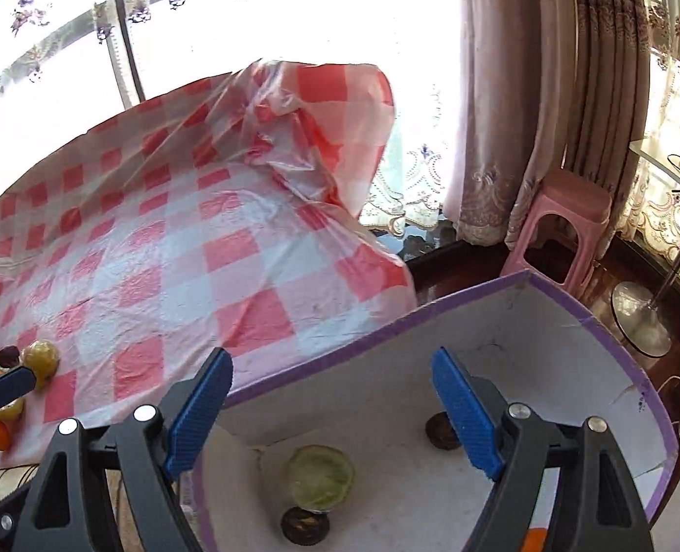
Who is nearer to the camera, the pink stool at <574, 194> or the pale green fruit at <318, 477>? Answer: The pale green fruit, by the look of it.
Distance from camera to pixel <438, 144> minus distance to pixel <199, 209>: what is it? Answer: The gap is 0.578 m.
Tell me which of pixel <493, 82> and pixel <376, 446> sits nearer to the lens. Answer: Pixel <376, 446> is nearer.
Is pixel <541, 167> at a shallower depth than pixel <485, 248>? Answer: Yes.
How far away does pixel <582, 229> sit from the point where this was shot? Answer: 0.738 m or so.
